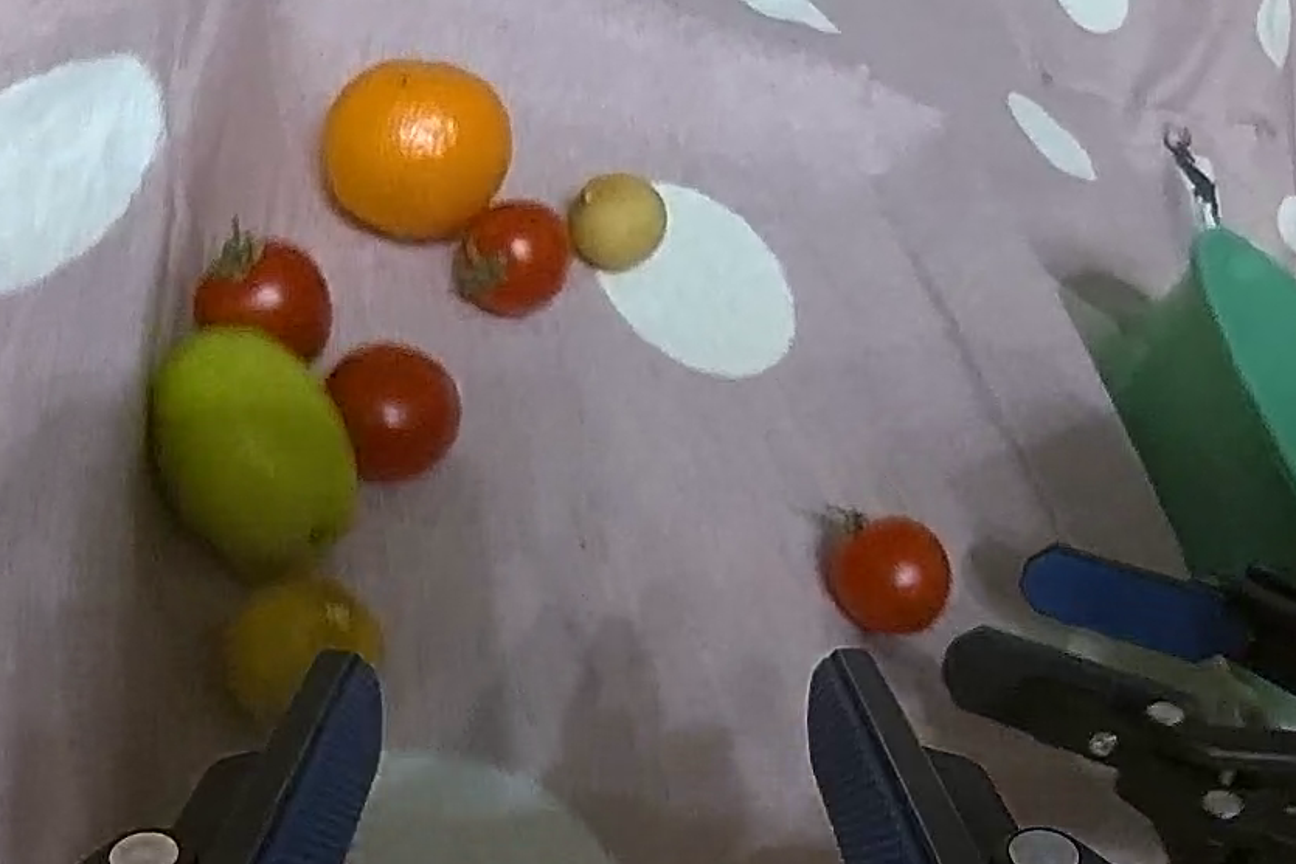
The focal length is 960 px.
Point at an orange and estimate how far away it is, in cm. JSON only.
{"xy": [418, 134], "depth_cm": 21.1}
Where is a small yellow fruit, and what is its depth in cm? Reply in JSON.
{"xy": [615, 217], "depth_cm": 25.0}
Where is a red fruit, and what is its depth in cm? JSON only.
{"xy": [270, 289], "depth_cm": 17.8}
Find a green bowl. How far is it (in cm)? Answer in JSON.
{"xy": [1279, 456], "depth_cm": 23.0}
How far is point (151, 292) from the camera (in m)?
0.160
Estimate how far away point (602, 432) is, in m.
0.231
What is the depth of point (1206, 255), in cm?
31.8
